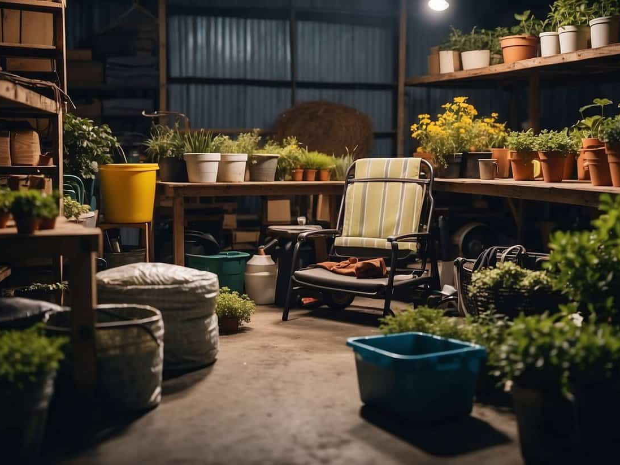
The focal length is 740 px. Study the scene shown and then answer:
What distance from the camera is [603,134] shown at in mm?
4199

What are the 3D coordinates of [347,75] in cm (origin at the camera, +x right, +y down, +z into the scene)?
(48, -200, 950)

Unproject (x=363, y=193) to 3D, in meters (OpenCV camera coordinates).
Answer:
(0.41, -0.29, 5.62)

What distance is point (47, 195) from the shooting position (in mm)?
3303

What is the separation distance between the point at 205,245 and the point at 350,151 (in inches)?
122

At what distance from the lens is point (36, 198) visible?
3.16 meters

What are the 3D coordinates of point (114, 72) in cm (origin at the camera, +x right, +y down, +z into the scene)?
(-215, -177, 820)

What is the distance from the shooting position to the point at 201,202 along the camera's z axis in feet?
28.3

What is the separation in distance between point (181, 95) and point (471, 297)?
578 cm

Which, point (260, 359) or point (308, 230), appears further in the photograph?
point (308, 230)

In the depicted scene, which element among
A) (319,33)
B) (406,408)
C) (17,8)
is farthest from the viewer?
(319,33)

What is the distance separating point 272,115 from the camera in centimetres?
923

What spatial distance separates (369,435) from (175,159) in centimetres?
358

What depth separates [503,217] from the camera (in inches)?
315

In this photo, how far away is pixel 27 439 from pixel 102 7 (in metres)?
6.79

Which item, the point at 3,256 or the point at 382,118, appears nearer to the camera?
the point at 3,256

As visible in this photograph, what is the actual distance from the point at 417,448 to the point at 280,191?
3.63m

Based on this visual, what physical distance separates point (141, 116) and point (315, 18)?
2519 mm

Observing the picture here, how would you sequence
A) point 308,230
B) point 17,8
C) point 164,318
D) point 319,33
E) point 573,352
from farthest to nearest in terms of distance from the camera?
point 319,33, point 308,230, point 17,8, point 164,318, point 573,352

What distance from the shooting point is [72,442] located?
295 cm

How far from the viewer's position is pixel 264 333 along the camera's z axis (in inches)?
191

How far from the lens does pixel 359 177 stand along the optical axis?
5.75 m

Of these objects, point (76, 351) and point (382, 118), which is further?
point (382, 118)
